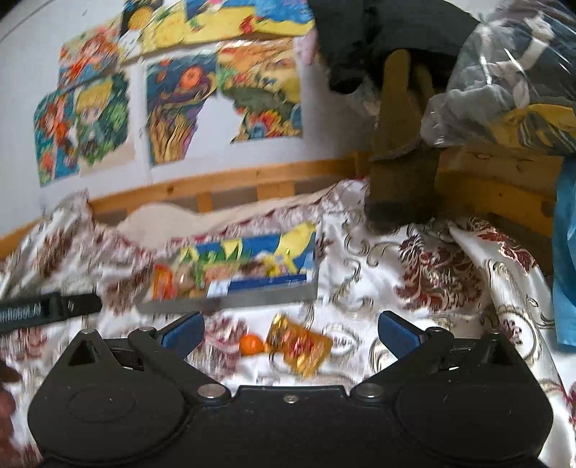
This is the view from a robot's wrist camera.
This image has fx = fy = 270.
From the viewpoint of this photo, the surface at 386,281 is 422 mm away.
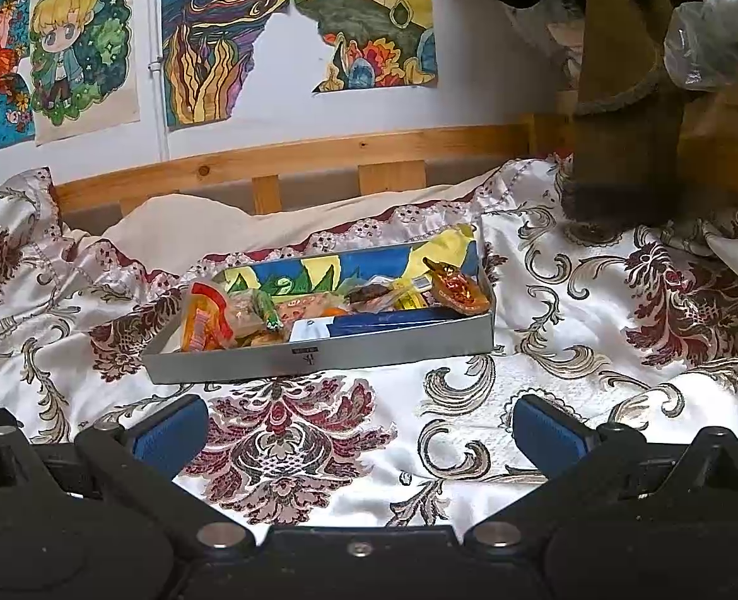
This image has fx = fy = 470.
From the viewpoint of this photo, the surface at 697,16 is 255 mm away.
